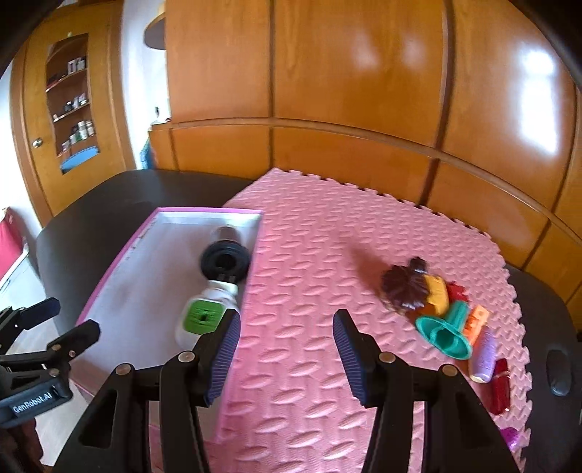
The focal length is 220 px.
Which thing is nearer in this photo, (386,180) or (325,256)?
(325,256)

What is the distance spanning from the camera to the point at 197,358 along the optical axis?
0.072 meters

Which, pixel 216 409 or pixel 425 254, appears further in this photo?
pixel 425 254

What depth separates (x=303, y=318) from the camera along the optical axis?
23.1cm

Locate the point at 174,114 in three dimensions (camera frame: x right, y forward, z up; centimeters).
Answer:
(-35.3, 54.3, 44.4)

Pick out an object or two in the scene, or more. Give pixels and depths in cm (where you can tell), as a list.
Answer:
- lilac tube [483, 357]
- pink foam mat [327, 255]: 30.5 cm
- teal funnel [445, 333]: 19.0 cm
- pink-rimmed tray [120, 255]: 24.3 cm

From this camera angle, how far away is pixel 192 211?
1.076 feet

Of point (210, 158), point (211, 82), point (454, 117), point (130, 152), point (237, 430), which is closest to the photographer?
point (237, 430)

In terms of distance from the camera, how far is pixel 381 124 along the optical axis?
369 millimetres

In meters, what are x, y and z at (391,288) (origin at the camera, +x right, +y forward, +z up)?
(0.116, 0.226, -0.037)

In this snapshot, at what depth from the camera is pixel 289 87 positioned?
0.391 meters

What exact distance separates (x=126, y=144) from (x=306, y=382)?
207.7 centimetres

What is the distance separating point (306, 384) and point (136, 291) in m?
0.224

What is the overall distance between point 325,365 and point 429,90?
48.6 cm

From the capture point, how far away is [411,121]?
33.4 centimetres

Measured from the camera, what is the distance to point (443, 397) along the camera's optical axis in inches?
1.91

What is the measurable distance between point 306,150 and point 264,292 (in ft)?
1.205

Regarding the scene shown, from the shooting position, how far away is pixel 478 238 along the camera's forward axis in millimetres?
357
